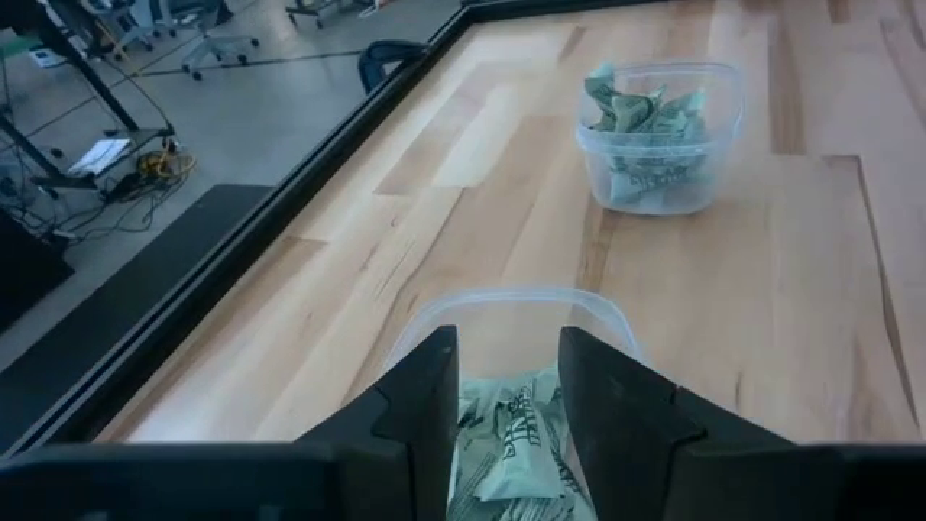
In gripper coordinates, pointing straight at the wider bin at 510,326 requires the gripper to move down.
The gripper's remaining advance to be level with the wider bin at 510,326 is 118 mm.
